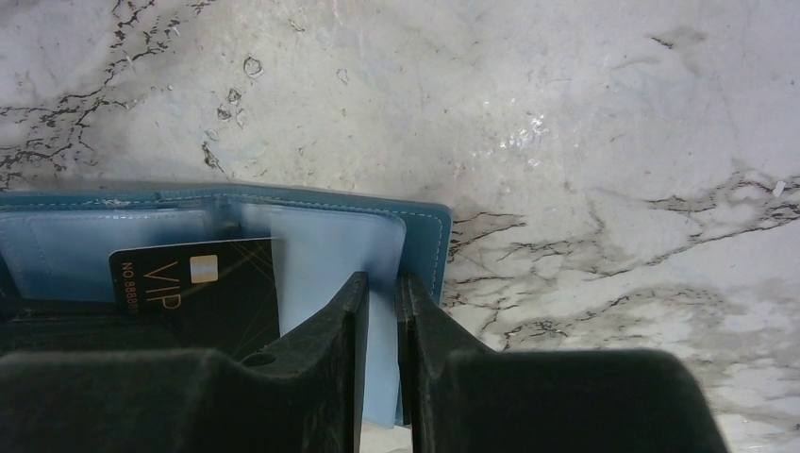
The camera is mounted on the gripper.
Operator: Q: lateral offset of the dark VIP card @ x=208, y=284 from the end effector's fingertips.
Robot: left 0.061 meters
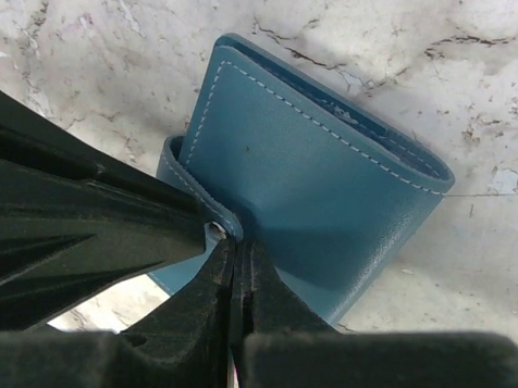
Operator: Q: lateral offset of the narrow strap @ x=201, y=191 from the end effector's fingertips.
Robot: left 0.012 meters
